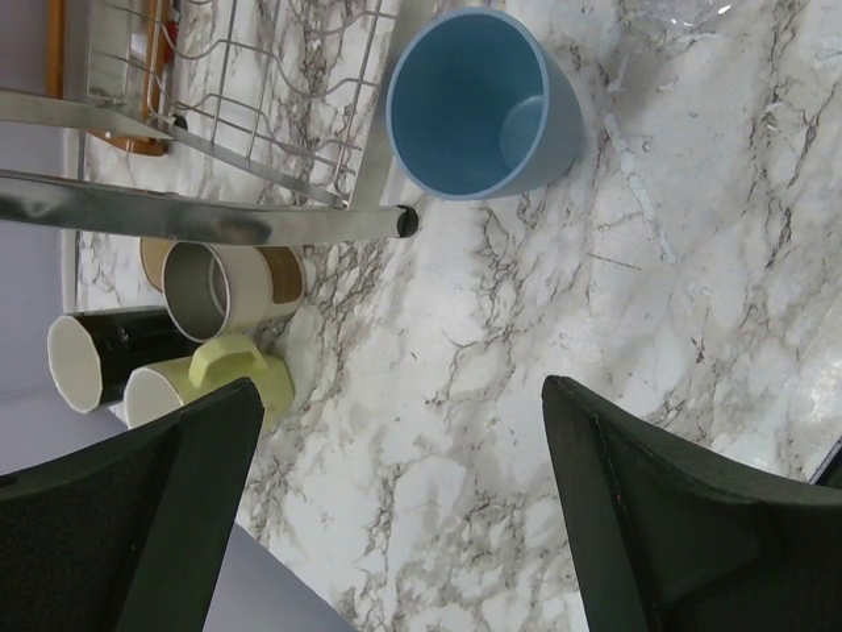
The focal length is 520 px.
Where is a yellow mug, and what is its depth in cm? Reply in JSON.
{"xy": [159, 387], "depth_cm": 36.9}
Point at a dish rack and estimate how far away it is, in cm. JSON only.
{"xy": [284, 105], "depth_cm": 40.4}
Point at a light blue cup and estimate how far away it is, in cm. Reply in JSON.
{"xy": [483, 115], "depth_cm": 29.3}
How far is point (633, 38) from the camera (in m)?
0.273
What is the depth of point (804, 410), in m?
0.263
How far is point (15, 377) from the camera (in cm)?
64.9
